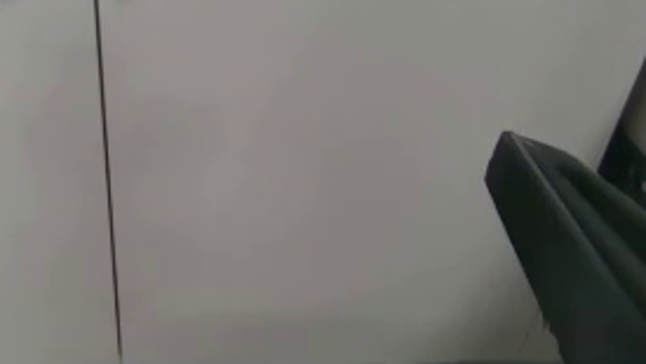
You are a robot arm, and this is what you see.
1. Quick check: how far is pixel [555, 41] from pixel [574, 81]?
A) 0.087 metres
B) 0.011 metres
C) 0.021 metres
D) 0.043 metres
D)
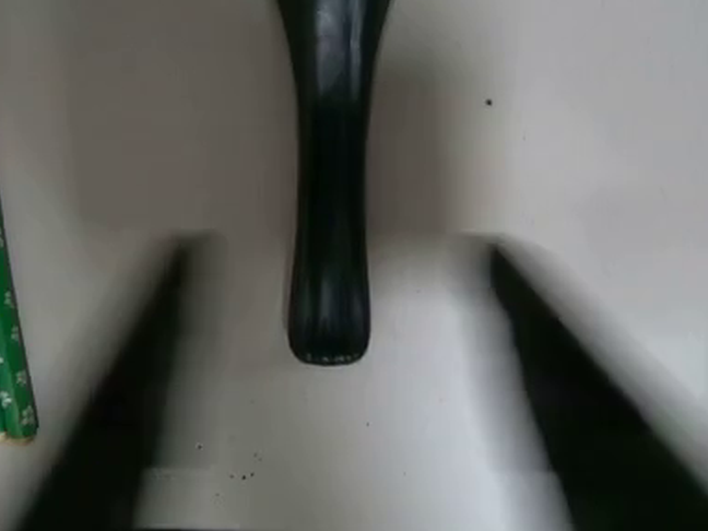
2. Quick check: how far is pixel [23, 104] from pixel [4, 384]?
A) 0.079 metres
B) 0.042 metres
A)
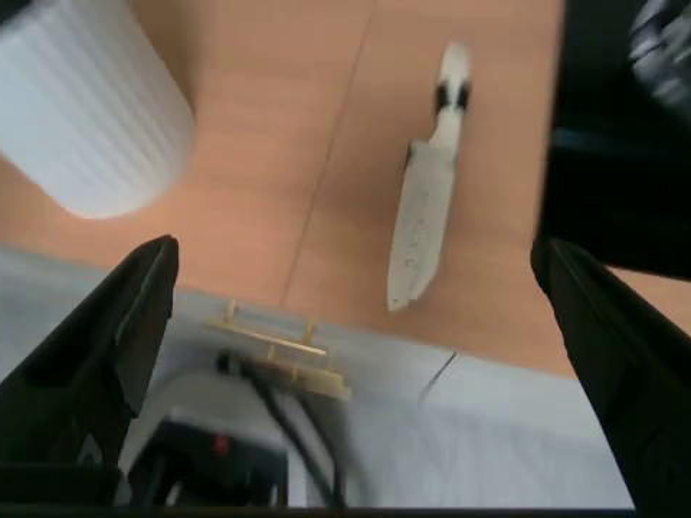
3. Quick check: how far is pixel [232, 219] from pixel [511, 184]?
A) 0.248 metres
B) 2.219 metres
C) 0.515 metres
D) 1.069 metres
A)
